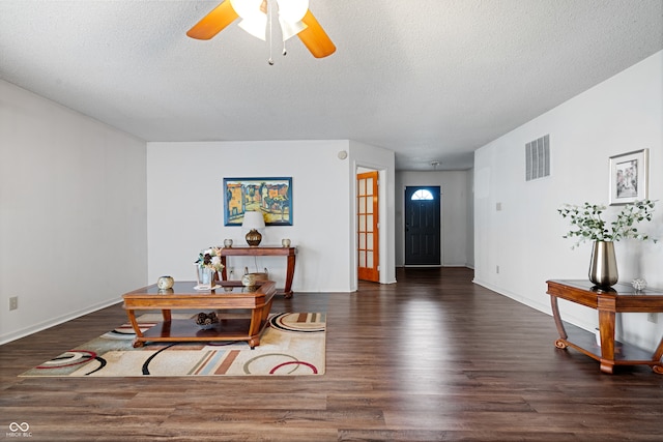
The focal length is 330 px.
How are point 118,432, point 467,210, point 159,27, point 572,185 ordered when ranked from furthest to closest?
1. point 467,210
2. point 572,185
3. point 159,27
4. point 118,432

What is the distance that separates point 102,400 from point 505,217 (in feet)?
17.3

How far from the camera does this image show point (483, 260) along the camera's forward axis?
235 inches

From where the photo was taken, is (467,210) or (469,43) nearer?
(469,43)

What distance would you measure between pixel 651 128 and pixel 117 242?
19.9 ft

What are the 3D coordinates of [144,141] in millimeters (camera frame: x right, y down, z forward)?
(-3042, -1298, 5441)

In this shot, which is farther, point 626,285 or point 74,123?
point 74,123

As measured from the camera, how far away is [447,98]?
3584 millimetres

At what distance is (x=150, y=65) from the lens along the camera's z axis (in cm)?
281

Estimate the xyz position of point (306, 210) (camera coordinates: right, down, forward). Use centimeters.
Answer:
(-42, -17, 552)

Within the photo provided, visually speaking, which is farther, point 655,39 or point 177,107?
point 177,107

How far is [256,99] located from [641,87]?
3.52 metres

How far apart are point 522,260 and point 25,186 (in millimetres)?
5915

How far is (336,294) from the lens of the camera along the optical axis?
5.29 metres

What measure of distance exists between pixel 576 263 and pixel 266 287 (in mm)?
3266

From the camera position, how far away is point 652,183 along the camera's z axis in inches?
107

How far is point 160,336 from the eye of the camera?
2.97 metres

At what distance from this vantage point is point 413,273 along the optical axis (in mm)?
7422

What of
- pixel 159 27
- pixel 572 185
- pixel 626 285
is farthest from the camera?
pixel 572 185

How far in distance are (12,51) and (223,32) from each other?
5.50 feet

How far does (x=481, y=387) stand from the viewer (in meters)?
2.23

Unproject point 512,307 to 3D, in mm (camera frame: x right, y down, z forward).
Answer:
(2341, 1127, 4332)

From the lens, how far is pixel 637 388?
2.22 m
